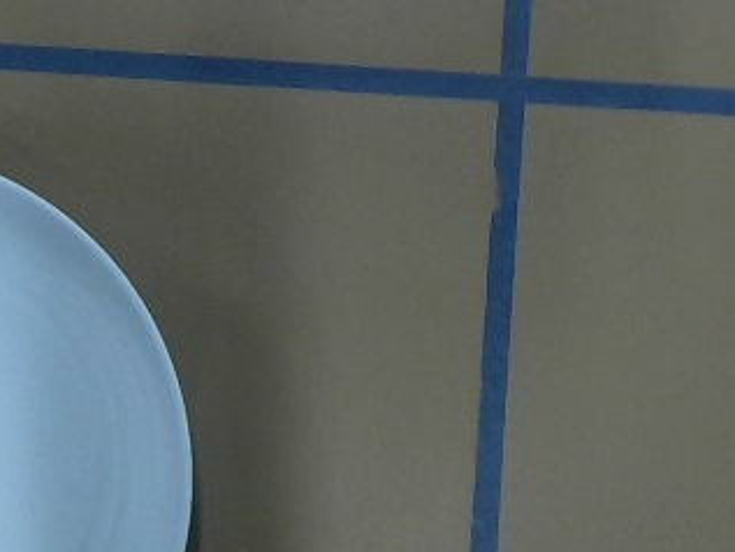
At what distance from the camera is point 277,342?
0.40 m

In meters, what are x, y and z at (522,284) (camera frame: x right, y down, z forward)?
(0.058, 0.003, 0.400)

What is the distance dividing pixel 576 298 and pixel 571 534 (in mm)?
86

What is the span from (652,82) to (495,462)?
0.15 meters

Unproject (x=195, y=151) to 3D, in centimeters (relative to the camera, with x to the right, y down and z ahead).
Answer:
(-6.5, -4.7, 40.1)

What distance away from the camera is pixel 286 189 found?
400 mm

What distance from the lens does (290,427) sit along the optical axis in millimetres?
402

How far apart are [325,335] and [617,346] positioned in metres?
0.11

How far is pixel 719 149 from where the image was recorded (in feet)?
1.31

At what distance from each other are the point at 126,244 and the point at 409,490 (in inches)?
5.48

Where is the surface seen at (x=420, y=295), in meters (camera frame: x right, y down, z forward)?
(0.020, 0.007, 0.400)

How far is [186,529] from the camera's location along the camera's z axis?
37.6cm

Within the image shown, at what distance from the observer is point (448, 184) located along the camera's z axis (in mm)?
400

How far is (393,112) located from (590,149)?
0.246ft

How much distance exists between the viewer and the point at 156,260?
40.1cm

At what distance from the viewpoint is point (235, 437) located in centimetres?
40.2

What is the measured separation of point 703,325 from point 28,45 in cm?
27.4

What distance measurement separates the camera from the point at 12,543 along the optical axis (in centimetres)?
40.0
